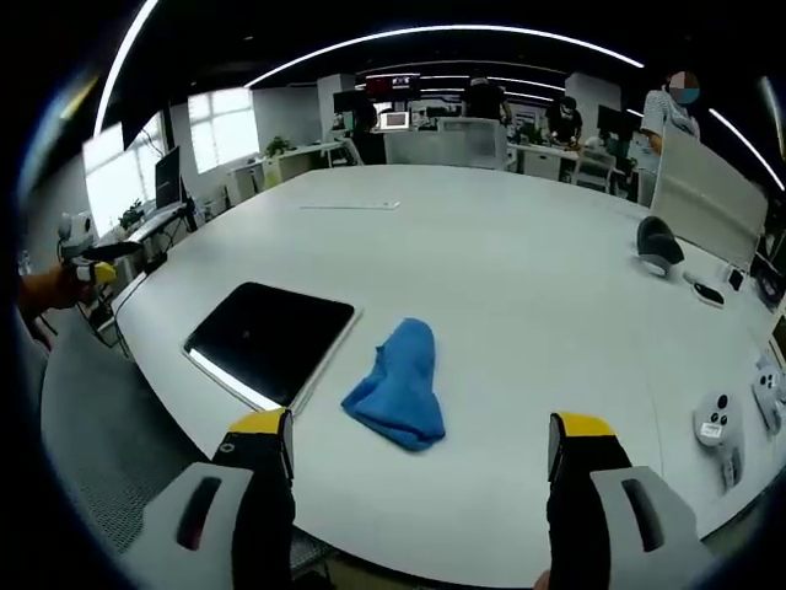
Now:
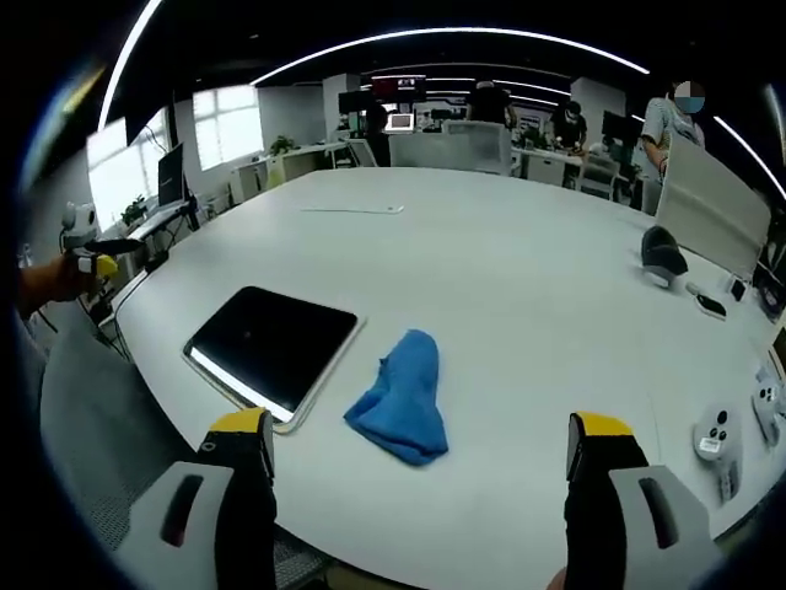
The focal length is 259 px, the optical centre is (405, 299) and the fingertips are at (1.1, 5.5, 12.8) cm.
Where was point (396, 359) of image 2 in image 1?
[391, 346]
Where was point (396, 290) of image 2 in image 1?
[391, 282]
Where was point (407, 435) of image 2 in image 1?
[404, 420]
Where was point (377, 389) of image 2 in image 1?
[374, 376]
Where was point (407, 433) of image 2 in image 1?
[403, 418]
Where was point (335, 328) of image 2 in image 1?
[333, 320]
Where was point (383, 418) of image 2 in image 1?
[380, 404]
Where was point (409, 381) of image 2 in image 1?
[405, 367]
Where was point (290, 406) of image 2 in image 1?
[288, 395]
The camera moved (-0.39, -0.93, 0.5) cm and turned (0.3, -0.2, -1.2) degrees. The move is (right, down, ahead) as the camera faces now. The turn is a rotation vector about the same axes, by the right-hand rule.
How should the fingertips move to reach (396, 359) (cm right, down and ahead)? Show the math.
In image 1: (391, 346)
Lens distortion: small
Without the rotation = (391, 346) rotated by (-0.3, 0.2, 1.2) degrees = (391, 347)
Shift in y = 347 − 359 = -12 px
Pixels from centre = 347 − 299 = 48 px
Depth = (focal length × move down − pixels from centre × move ahead) ÷ shift = (259 × (-0.93) − 48 × 0.5) ÷ (-12) = (-240.87 − 24) ÷ (-12) = -264.87 ÷ (-12) = 22.1 cm
Right of the camera = (x − centre x) × depth ÷ focal length = (396 − 405) × 22.1 ÷ 259 = -0.8 cm
Down from the camera = (y − centre y) × depth ÷ focal length = (359 − 299) × 22.1 ÷ 259 = 5.1 cm
Offset = (right, down, depth) − fingertips = (-0.8, 5.1, 22.1) − (1.1, 5.5, 12.8) = (-1.9, -0.4, 9.3) cm
Between the fingers? no
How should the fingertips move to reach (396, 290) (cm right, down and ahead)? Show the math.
In image 1: (391, 282)
Lens distortion: small
Without the rotation = (391, 282) rotated by (-0.3, 0.2, 1.2) degrees = (392, 283)
Shift in y = 283 − 290 = -7 px, too small to triangulate
Depth ≈ 34.0 cm
Right of the camera = (x − centre x) × depth ÷ focal length = (396 − 405) × 34.0 ÷ 259 = -1.2 cm
Down from the camera = (y − centre y) × depth ÷ focal length = (290 − 299) × 34.0 ÷ 259 = -1.2 cm
Offset = (right, down, depth) − fingertips = (-1.2, -1.2, 34.0) − (1.1, 5.5, 12.8) = (-2.3, -6.7, 21.2) cm
Between the fingers? no
